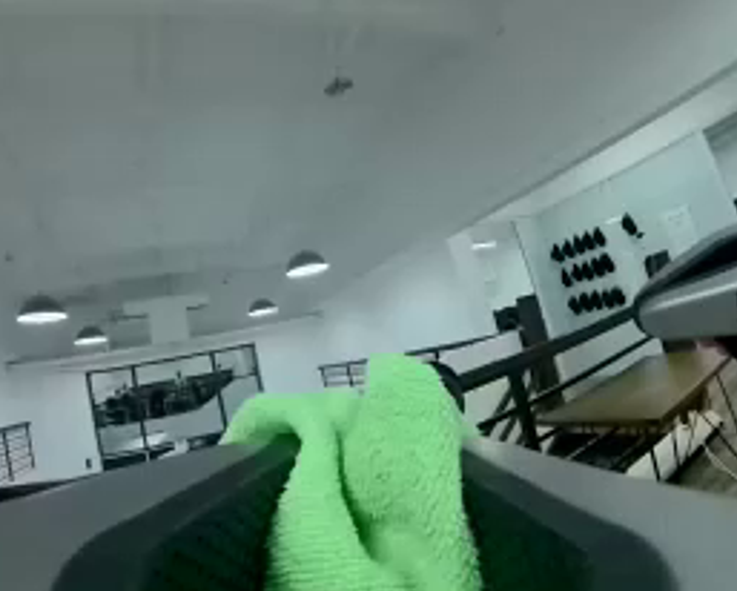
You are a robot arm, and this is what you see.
camera to the point at (368,47) distance pls
I need it in m.
Answer:
Approximately 3.30 m.
Report the depth value at the point at (116,147). I need it in m.
Answer:
Approximately 3.66 m.
Could you estimate how much farther the point at (477,139) is from the camera than the point at (104,81), in m?
Answer:
Approximately 0.99 m.
